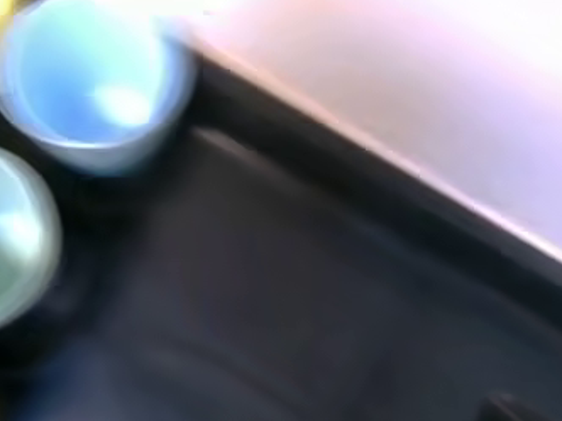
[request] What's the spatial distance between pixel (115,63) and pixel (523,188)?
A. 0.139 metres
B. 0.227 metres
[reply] B.
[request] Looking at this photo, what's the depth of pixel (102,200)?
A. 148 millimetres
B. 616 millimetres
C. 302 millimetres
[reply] C.
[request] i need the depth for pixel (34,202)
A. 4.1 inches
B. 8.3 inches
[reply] B.
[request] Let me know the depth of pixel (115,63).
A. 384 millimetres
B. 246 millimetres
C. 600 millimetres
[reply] B.
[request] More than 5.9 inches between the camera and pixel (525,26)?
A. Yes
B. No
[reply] A.
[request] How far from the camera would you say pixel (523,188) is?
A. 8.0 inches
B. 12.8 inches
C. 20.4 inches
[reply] B.
